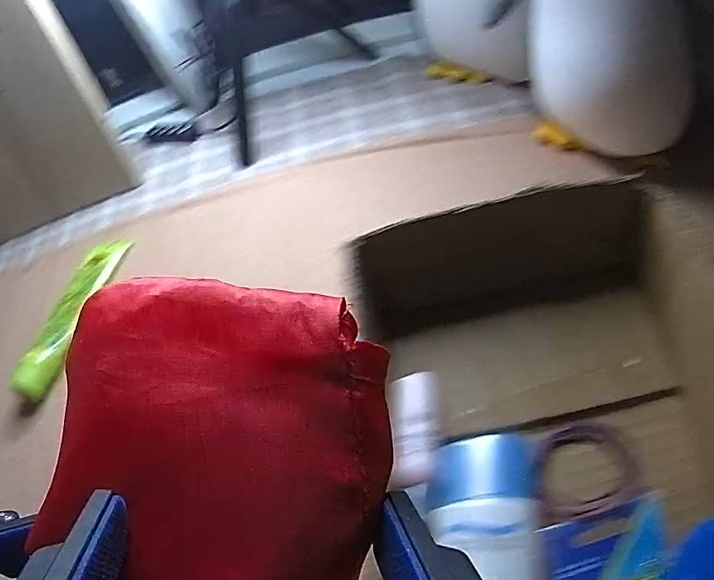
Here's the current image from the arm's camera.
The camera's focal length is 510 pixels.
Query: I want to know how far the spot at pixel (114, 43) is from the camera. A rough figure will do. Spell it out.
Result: Four hundred eighty-nine millimetres
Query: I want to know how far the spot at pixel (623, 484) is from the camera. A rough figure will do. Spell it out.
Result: Two hundred thirteen millimetres
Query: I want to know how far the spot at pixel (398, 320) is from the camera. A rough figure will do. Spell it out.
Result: Two hundred ninety-four millimetres
